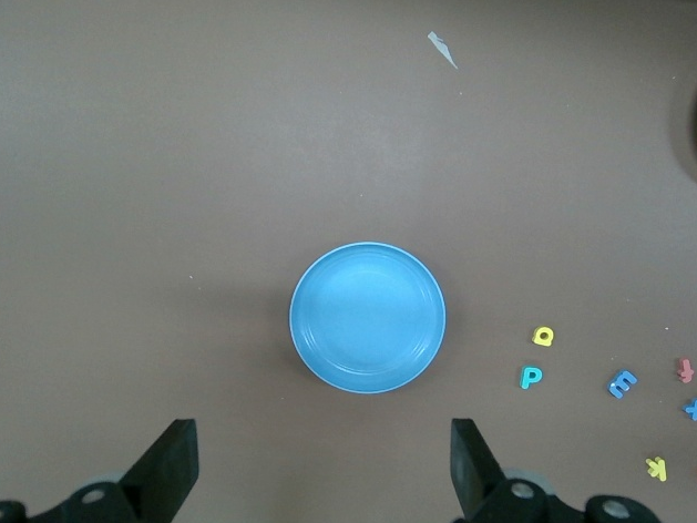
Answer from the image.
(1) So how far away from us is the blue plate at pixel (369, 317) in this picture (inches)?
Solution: Roughly 22.2 in
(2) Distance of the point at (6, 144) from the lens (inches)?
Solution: Roughly 21.2 in
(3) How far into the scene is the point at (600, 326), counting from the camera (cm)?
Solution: Roughly 57.1 cm
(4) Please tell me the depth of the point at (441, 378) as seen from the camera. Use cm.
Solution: Roughly 57.9 cm
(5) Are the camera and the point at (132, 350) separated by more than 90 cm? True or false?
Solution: False
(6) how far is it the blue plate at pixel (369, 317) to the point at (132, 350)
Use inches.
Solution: Roughly 12.6 in
